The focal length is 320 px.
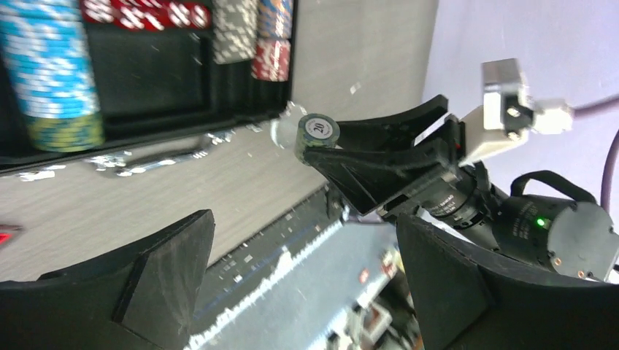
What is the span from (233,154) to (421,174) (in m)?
0.231

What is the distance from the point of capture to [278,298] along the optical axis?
585 millimetres

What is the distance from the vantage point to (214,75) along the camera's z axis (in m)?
0.303

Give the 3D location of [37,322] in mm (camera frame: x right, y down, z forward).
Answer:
(-47, 26, 55)

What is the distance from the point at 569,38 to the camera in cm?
54.4

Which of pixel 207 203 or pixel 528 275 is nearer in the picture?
pixel 528 275

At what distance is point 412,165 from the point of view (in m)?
0.235

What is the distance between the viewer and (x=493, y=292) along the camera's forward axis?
0.234 ft

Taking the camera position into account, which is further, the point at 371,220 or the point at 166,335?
the point at 371,220

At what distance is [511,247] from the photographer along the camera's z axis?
24.4 cm

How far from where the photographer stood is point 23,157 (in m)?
0.202

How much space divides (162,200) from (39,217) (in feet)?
0.336

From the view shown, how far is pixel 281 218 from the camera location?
0.505 m

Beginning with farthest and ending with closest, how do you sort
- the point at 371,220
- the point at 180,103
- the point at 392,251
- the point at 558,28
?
the point at 392,251, the point at 371,220, the point at 558,28, the point at 180,103

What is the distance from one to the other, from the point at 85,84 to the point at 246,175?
0.223 m

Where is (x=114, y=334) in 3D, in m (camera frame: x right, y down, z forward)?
(-0.046, 0.037, 0.073)

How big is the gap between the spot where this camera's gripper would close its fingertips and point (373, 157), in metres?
0.129

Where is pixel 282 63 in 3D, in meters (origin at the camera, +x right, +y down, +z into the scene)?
(-0.028, -0.117, 0.328)

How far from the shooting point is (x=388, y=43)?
0.554 meters

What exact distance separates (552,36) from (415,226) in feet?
2.117

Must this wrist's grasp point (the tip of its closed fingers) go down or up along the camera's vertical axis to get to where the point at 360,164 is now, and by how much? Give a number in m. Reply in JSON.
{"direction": "up", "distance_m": 0.028}

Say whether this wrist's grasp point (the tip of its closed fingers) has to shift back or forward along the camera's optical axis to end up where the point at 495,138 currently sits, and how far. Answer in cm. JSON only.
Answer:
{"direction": "forward", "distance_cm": 7.3}

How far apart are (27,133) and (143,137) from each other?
0.071m

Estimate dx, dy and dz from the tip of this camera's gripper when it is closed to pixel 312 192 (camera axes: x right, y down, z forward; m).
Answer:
(0.009, 0.011, 0.399)

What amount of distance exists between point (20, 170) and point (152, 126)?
9.3 cm

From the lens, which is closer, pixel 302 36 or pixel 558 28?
pixel 302 36

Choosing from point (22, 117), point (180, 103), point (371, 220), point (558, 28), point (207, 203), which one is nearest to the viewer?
point (22, 117)
